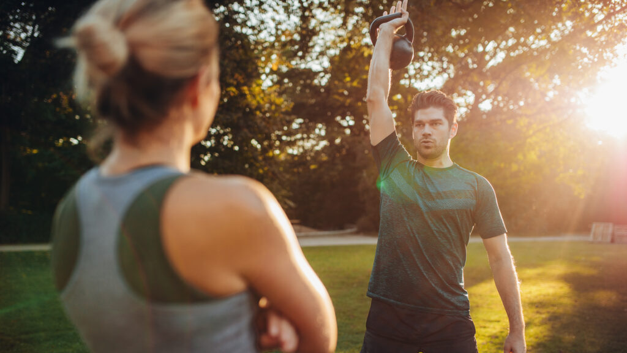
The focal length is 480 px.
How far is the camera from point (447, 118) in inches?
137

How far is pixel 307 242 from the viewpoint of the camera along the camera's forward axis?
22234 mm

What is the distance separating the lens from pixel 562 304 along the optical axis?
32.7ft

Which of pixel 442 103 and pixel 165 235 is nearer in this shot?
pixel 165 235

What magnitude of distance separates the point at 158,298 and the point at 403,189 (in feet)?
7.98

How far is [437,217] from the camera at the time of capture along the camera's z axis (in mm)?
3139

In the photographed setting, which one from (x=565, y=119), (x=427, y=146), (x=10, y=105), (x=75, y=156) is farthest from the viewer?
(x=75, y=156)

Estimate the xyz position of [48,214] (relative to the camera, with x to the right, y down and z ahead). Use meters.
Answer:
(-11.61, 1.65, 21.22)

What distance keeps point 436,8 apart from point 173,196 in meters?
9.11

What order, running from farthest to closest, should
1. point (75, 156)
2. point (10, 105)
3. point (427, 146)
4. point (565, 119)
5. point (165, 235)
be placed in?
point (75, 156)
point (10, 105)
point (565, 119)
point (427, 146)
point (165, 235)

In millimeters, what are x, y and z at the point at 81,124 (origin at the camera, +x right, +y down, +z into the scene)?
(-7906, -1765, 16516)

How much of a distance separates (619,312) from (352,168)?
20.2 m

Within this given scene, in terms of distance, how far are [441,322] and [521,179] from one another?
13.2 metres

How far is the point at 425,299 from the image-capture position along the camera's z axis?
9.91 feet

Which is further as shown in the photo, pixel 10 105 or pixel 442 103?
pixel 10 105

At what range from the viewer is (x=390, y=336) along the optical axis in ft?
9.93

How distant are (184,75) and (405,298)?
237cm

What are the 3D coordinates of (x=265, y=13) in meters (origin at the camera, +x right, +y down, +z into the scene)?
(-1.41, -4.78, 14.19)

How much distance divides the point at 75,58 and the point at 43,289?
5987 mm

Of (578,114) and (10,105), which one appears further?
(10,105)

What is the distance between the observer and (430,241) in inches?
122

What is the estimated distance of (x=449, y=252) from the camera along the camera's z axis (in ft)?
10.2

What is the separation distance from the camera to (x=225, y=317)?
106cm
